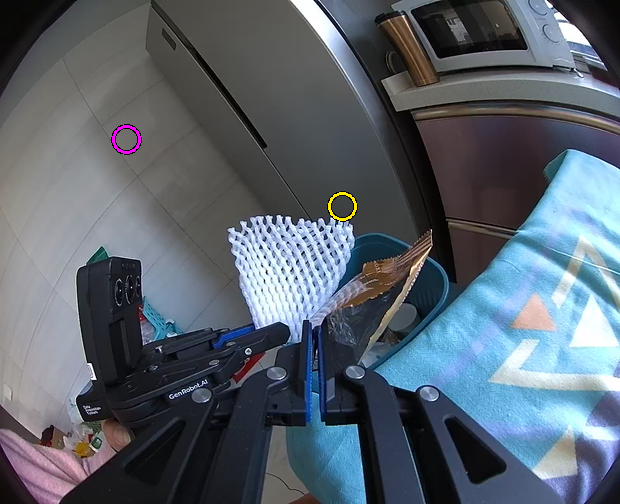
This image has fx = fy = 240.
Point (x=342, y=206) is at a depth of 79.7cm.
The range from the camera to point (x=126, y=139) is 81.5cm.
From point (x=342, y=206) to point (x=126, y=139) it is 116.0cm.
